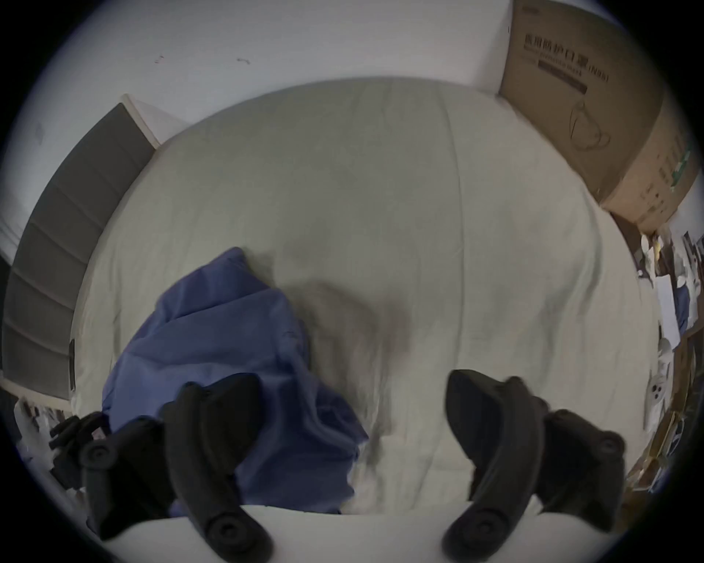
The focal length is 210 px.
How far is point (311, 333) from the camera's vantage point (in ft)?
0.55

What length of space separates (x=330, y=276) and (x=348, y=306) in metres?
0.03

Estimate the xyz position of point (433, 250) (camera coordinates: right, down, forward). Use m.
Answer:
(0.078, -0.030, 0.188)

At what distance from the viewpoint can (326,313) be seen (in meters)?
0.17

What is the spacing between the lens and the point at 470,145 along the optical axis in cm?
26.3

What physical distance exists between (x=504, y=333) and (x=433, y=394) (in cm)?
8.4

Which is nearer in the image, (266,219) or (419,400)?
(419,400)

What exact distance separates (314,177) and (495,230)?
0.753 ft

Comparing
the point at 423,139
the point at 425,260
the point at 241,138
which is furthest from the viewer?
the point at 241,138

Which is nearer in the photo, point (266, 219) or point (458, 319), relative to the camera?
point (458, 319)

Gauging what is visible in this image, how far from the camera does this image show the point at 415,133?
0.915ft

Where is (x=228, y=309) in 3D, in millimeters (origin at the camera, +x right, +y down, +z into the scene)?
(-79, 18, 119)

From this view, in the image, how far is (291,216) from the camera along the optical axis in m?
0.22

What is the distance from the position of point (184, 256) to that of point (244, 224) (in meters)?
0.10

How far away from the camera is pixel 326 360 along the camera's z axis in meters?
0.16

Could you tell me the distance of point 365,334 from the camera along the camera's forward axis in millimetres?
164

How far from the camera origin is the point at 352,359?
156 millimetres

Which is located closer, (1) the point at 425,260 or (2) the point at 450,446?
(2) the point at 450,446

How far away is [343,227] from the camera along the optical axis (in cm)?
20.8

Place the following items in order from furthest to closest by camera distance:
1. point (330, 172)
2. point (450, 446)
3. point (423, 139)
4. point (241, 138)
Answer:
1. point (241, 138)
2. point (423, 139)
3. point (330, 172)
4. point (450, 446)

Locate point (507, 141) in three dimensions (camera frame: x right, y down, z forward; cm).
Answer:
(31.1, -28.1, 27.5)

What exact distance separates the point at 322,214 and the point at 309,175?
0.08 meters

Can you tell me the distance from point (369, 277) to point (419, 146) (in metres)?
0.23
